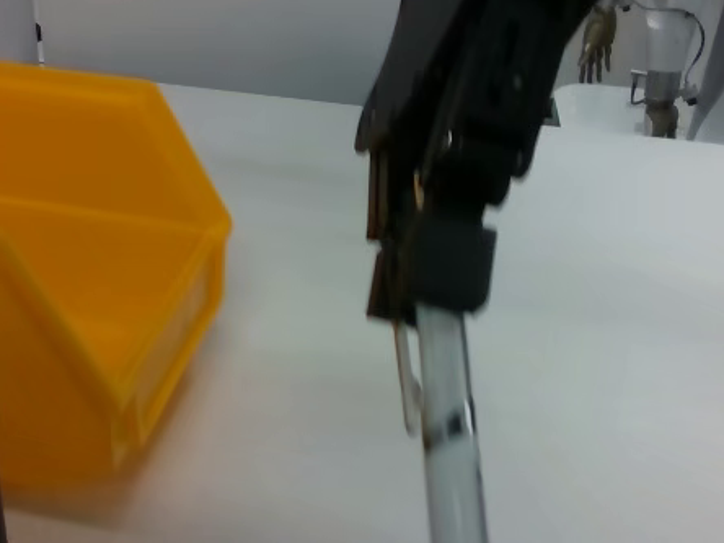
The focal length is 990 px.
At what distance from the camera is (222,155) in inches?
25.81

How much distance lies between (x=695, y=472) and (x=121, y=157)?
274mm

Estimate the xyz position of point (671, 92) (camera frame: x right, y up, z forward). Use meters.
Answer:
(0.545, 0.317, 1.819)

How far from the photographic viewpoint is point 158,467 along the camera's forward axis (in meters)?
0.390

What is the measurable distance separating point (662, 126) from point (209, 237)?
157.1 cm

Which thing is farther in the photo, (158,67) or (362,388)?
(158,67)

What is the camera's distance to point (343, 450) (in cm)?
40.8

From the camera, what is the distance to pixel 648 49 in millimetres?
1798

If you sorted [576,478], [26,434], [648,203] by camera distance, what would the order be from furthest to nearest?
1. [648,203]
2. [576,478]
3. [26,434]

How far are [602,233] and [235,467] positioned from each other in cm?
29.7

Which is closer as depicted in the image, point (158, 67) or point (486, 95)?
point (486, 95)

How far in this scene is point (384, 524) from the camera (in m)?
0.374

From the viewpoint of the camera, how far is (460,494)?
0.717 ft

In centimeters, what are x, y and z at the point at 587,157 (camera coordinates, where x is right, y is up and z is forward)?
(15.4, 7.8, 69.6)

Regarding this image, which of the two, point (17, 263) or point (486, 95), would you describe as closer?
point (486, 95)

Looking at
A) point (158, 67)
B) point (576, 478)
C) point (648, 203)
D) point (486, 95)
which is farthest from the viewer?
point (158, 67)

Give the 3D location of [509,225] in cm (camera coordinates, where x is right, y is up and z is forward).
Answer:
(8.7, 2.7, 59.7)

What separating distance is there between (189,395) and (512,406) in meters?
0.143

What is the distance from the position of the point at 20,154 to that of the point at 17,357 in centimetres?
13.7

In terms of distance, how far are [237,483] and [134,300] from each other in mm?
111

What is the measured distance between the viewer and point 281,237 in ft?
1.849

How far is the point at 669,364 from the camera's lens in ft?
1.588

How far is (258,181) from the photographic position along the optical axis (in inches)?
24.61
